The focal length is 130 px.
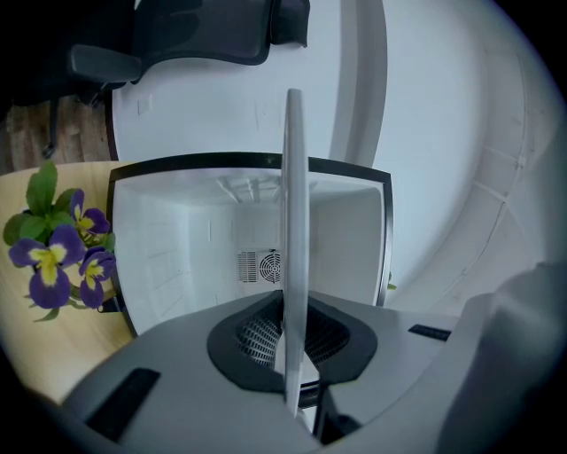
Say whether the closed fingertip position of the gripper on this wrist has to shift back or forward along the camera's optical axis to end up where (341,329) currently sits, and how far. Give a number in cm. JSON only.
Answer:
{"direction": "back", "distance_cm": 5.2}

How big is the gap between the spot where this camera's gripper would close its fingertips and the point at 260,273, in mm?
256

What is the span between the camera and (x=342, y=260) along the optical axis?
0.26 m

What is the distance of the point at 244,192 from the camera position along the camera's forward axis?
21.8cm

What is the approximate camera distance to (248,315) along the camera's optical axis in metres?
0.07

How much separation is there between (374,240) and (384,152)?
53.8 centimetres

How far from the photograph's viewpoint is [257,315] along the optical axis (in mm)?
72

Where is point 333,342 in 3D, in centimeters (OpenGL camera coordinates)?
(2.9, -6.9, -6.1)

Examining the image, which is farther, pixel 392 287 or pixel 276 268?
pixel 276 268

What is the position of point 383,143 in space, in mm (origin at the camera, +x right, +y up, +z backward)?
(422, 356, -438)

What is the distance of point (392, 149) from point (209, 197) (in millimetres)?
726

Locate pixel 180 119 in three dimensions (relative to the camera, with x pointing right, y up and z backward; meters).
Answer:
(-0.451, 0.464, -0.394)

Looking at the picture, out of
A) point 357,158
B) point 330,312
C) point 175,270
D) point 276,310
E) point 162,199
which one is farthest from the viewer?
point 357,158

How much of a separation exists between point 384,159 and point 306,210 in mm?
661

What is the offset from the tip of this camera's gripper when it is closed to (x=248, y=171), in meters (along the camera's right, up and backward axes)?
(-0.049, 0.116, -0.033)

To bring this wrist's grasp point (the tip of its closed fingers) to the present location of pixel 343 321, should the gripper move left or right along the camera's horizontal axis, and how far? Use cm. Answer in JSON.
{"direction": "right", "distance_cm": 2.4}

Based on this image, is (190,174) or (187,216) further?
(187,216)

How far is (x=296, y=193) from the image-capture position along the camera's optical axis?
7.8 centimetres

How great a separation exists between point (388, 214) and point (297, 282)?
0.630 feet

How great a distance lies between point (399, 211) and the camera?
66.2cm

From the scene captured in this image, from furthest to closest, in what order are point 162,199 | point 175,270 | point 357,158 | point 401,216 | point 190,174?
point 401,216, point 357,158, point 175,270, point 162,199, point 190,174

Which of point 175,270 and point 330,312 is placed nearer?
point 330,312

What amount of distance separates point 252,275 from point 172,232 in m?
0.23

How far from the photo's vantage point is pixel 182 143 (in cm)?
45.0

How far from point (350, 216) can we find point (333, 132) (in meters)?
0.52

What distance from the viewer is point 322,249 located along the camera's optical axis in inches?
13.27

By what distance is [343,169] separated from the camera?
0.531 ft
